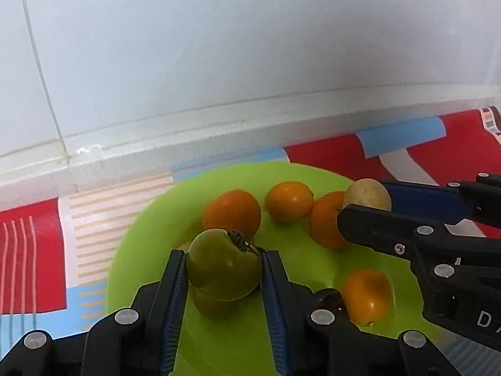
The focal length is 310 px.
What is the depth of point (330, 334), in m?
0.070
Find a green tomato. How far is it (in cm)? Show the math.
Pixel: (223, 267)
Opposite edges: (218, 300), (229, 231)
Size in pixels = sqrt((229 - 218)^2 + (300 - 231)^2) = 70 px
Real size ≈ 2.6 cm
Depth = focal length * real size / size in pixels = 310 * 2.6 / 70 = 11.5 cm
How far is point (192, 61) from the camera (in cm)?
22.1
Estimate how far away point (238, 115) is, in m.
0.264
